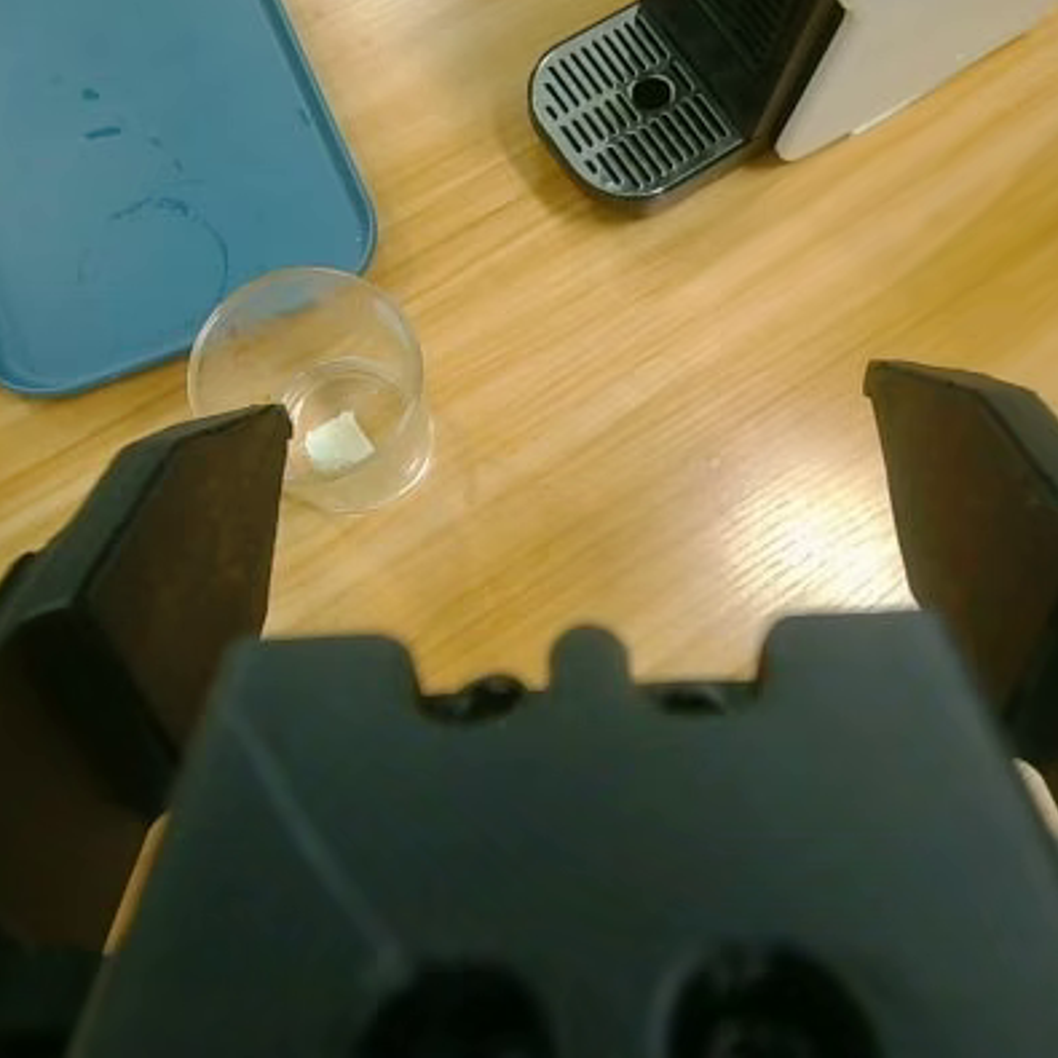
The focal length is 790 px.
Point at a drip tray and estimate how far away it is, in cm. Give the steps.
Pixel: (622, 108)
Opposite edges: (570, 39), (680, 187)
Size in pixels = √((680 − 570)² + (187 − 39)²) = 184 px
True size ≈ 8.4 cm
Depth = focal length × true size / size in pixels = 790 × 8.4 / 184 = 36.1 cm
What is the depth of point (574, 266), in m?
0.36
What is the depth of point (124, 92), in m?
0.35
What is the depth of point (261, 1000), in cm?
4.0
